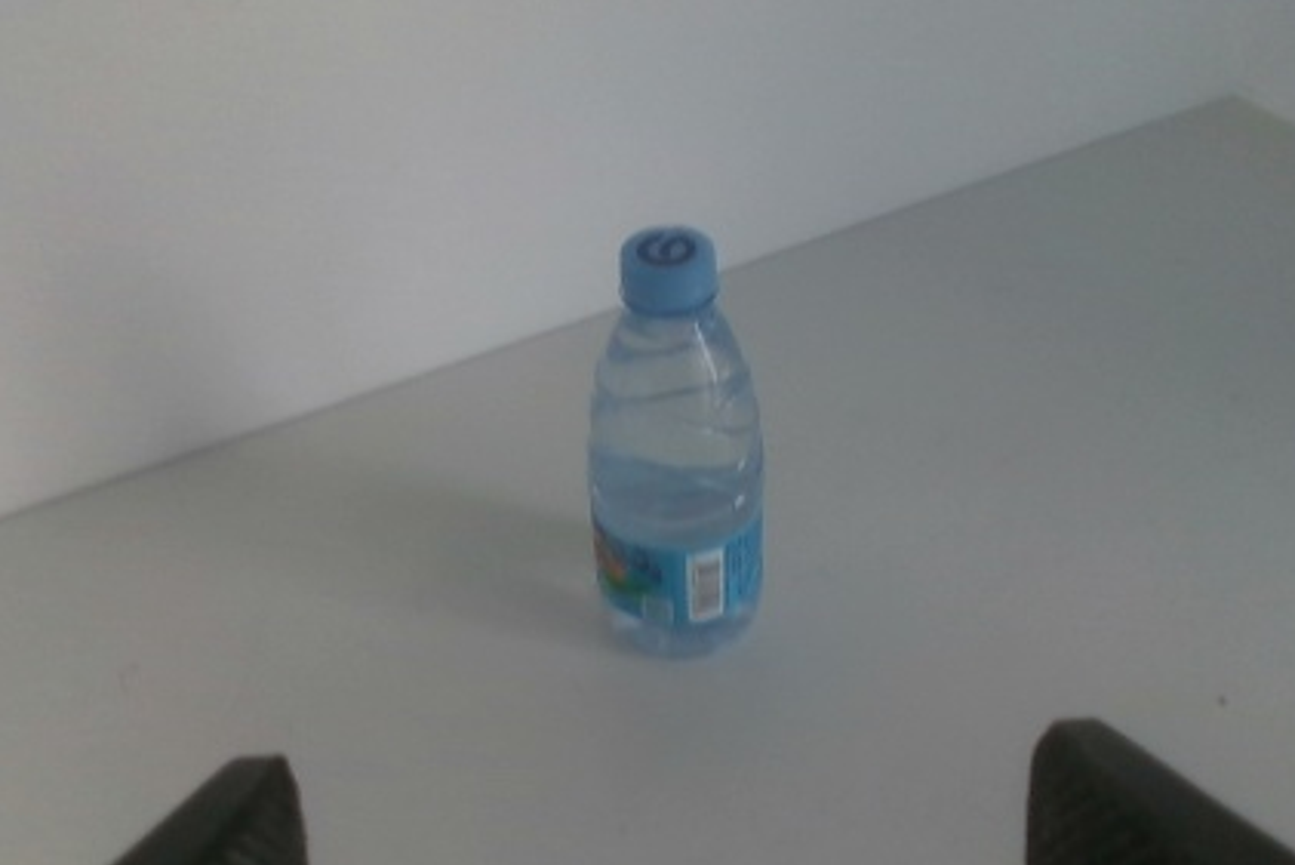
I'm wondering whether the blue cap @ (665, 253) is less wide than 2 centimetres.
[A] Yes
[B] No
B
How far into the scene is the blue cap @ (665, 253), counting from the camera?
[A] 46 centimetres
[B] 199 centimetres
[C] 96 centimetres
A
